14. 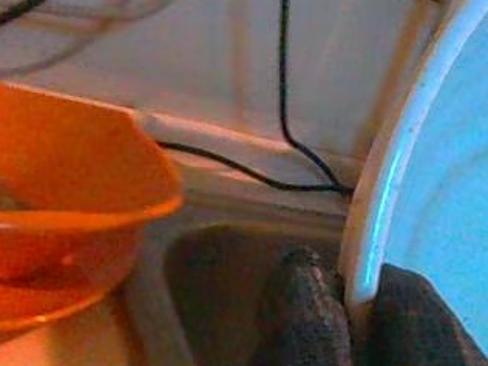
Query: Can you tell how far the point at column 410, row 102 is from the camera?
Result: 0.076m
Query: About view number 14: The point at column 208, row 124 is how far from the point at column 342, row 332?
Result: 0.480m
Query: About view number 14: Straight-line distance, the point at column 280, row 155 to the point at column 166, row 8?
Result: 0.155m
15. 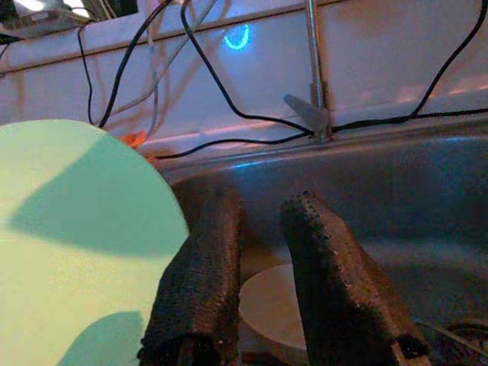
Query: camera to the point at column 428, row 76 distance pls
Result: 0.458m
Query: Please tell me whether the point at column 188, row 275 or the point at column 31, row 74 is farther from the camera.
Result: the point at column 31, row 74
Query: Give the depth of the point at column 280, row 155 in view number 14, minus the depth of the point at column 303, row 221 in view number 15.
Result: 0.481m
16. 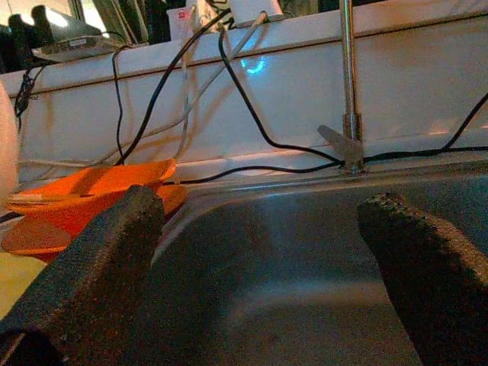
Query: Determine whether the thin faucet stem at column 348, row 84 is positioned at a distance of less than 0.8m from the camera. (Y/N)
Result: Y
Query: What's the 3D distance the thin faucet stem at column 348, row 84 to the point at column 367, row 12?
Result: 0.100m
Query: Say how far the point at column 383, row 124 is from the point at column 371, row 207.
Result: 0.436m
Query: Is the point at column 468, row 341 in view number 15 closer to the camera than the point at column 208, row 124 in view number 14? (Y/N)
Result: Y
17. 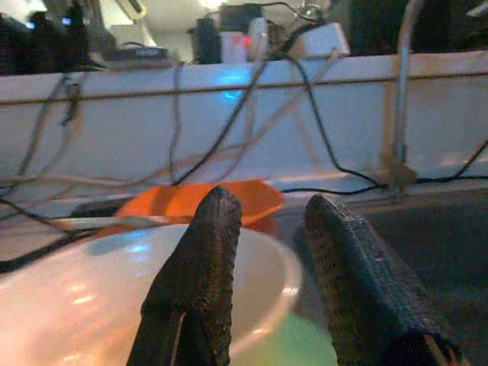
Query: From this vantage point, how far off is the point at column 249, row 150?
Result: 0.538m
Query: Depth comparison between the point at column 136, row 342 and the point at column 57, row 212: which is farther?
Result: the point at column 57, row 212
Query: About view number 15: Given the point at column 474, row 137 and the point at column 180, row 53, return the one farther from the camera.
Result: the point at column 180, row 53
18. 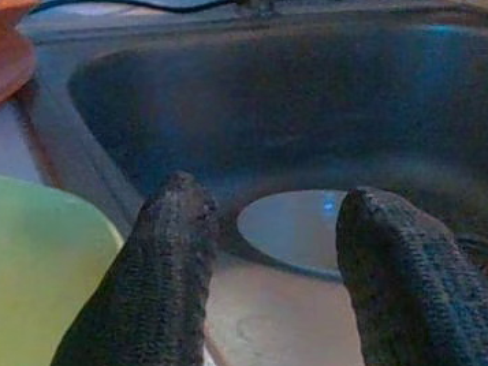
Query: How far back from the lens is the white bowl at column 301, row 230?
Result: 0.451m
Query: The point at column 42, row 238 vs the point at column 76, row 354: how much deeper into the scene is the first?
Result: 0.094m
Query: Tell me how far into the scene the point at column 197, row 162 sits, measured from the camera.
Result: 0.510m
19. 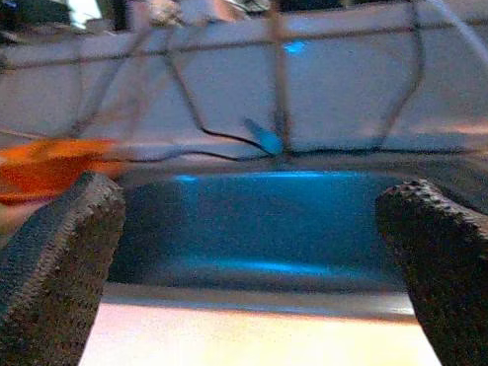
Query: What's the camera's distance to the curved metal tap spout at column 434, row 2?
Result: 0.373m
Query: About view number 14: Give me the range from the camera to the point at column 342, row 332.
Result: 0.072m
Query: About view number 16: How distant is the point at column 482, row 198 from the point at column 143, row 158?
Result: 0.509m
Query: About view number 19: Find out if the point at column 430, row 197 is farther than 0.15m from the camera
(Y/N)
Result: N
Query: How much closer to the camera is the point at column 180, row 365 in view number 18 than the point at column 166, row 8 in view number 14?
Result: 0.432m
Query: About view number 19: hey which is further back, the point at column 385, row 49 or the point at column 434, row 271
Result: the point at column 385, row 49
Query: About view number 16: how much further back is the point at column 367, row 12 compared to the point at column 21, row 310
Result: 0.366m
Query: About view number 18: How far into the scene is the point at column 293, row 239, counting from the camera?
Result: 0.443m
